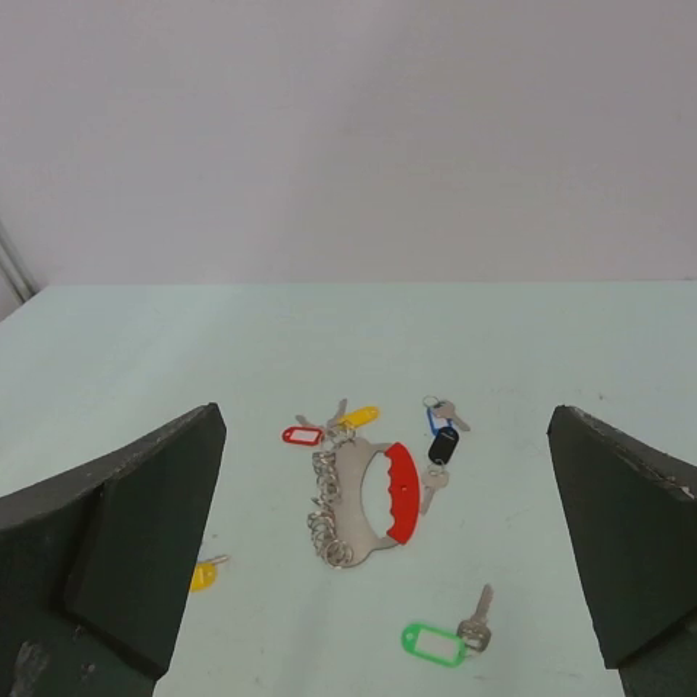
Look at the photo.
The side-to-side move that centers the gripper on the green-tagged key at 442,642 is 40 mm right.
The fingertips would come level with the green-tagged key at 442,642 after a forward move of 15 mm.
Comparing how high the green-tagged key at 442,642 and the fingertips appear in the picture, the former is lower.
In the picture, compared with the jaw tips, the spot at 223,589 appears lower.
